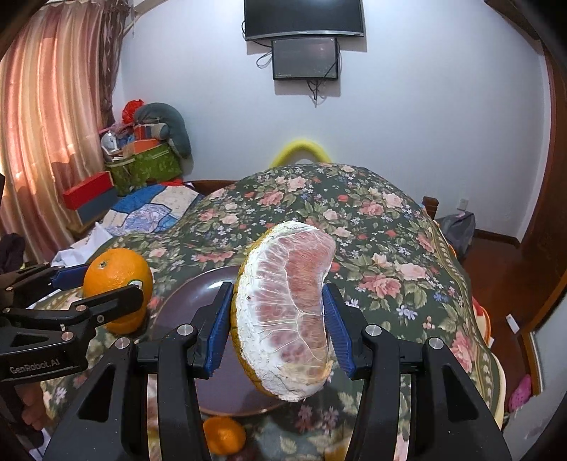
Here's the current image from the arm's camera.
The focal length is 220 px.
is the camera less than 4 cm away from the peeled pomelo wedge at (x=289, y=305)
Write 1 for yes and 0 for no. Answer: 0
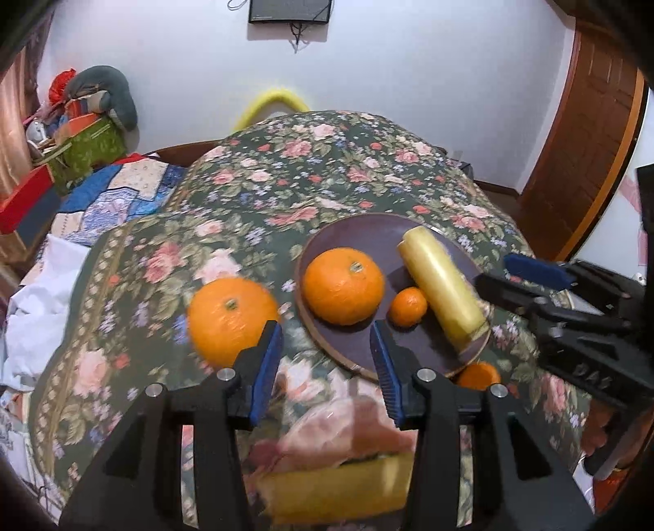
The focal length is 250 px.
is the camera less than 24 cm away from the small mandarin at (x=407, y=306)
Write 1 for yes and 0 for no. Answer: 1
